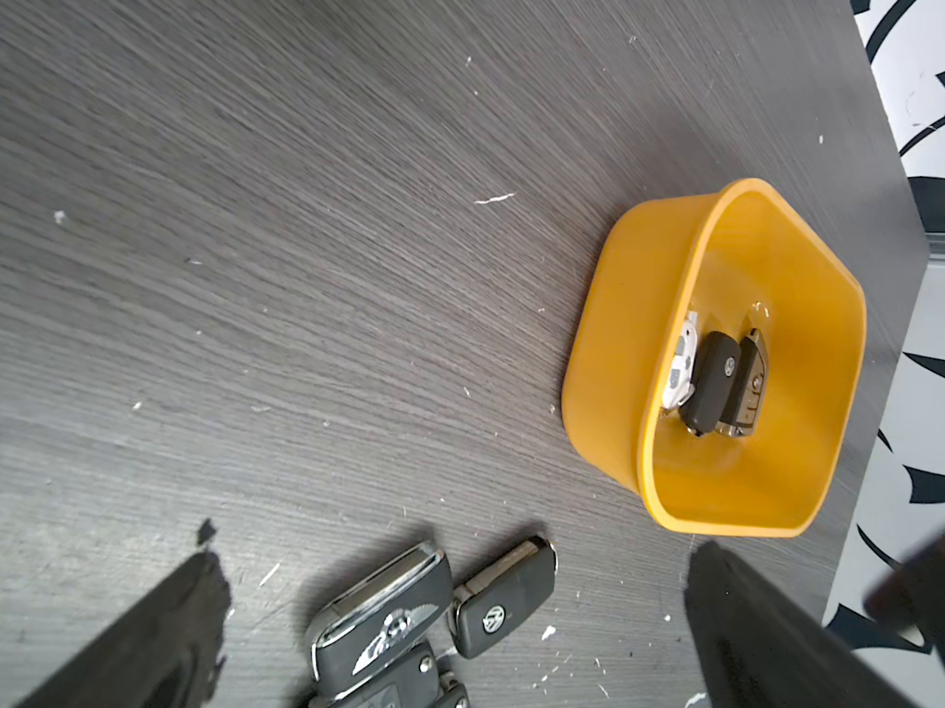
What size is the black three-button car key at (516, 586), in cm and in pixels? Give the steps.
True span ~ 6.6 cm
Opposite edges: (453, 633), (556, 558)
Span in the image = sqrt((556 - 453)**2 + (633 - 558)**2) = 127 px
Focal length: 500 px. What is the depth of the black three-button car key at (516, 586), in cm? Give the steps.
Depth = focal length * true span / span in the image = 500 * 6.6 / 127 = 26.0 cm
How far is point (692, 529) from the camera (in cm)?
23.7
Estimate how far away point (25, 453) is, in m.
0.145
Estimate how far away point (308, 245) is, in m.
0.184
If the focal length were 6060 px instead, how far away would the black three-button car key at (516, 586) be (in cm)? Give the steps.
Depth = focal length * true span / span in the image = 6060 * 6.6 / 127 = 314.9 cm
